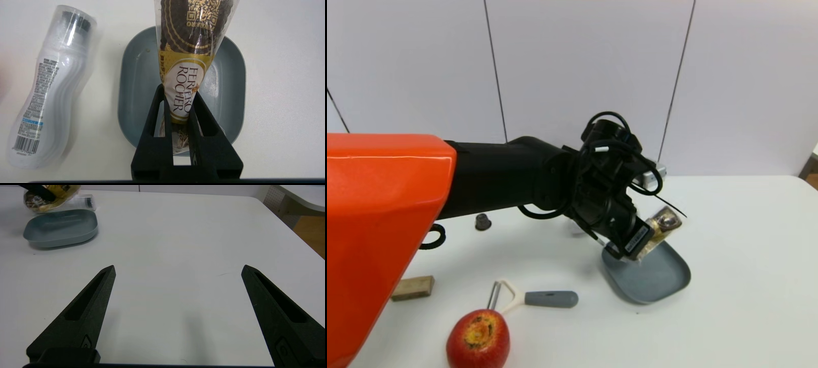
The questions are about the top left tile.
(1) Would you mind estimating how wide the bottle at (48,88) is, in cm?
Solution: ~4.5 centimetres.
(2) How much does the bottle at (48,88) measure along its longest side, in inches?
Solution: ~6.1 inches.
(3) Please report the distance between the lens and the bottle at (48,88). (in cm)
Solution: ~14.9 centimetres.
